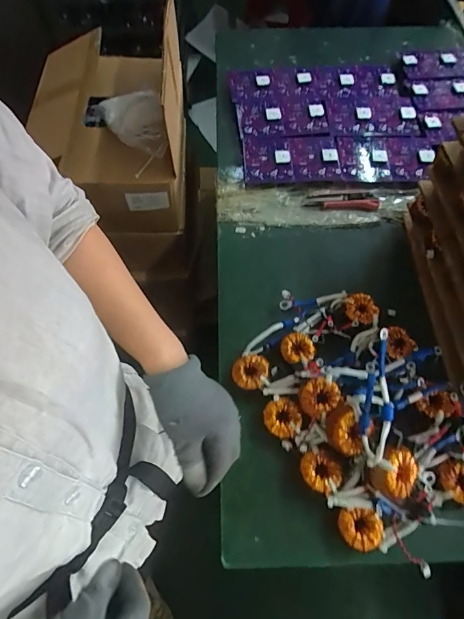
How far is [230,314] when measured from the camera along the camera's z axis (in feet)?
2.21

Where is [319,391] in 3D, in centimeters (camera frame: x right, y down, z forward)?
(12.4, 11.7, 56.0)

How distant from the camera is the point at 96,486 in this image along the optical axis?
0.33 m

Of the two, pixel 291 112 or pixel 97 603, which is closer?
pixel 97 603

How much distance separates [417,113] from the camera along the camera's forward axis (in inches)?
35.72

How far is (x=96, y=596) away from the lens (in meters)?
0.32

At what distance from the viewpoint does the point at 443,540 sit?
1.826ft

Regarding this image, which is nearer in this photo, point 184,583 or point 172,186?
point 172,186

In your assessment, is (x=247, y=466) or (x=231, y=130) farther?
(x=231, y=130)

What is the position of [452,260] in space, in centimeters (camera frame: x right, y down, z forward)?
(35.5, -7.9, 63.5)

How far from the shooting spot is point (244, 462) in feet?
1.91

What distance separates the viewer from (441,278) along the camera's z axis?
26.23 inches

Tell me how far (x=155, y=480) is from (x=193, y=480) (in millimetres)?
89

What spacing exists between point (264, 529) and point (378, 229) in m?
0.58

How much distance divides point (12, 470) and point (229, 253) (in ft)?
1.96

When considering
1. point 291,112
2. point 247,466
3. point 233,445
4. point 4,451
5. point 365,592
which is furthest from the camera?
point 365,592

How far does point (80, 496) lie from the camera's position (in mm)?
295

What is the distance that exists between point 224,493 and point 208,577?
809 millimetres

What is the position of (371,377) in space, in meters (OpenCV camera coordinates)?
(0.188, 0.092, 0.531)

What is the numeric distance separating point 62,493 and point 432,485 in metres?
0.49

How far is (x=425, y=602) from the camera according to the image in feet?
3.62

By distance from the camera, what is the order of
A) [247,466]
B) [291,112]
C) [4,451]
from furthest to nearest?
[291,112], [247,466], [4,451]

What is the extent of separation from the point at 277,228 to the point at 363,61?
595 millimetres
